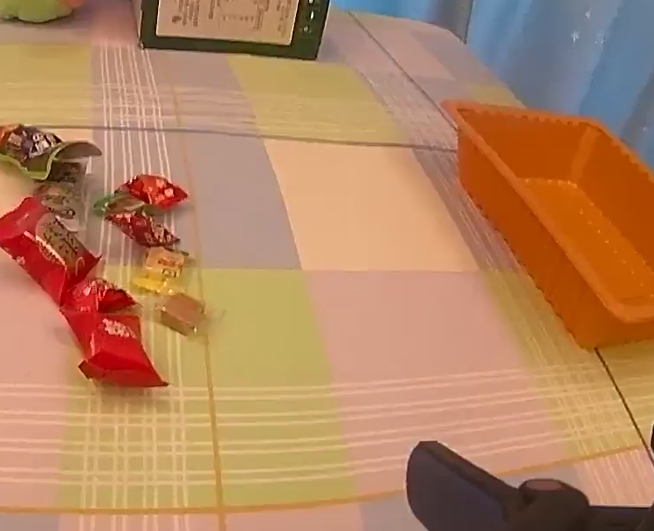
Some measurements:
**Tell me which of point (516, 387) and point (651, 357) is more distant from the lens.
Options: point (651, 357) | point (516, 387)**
point (651, 357)

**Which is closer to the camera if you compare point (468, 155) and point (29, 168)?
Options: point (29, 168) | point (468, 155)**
point (29, 168)

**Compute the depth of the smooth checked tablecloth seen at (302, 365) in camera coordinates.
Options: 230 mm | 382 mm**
382 mm

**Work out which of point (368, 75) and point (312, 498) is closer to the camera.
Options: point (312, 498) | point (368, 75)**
point (312, 498)

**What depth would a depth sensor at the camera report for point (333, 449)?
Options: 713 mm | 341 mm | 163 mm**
341 mm

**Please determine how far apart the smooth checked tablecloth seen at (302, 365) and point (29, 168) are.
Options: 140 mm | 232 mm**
232 mm

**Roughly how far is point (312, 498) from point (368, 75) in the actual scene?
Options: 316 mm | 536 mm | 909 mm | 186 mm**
536 mm

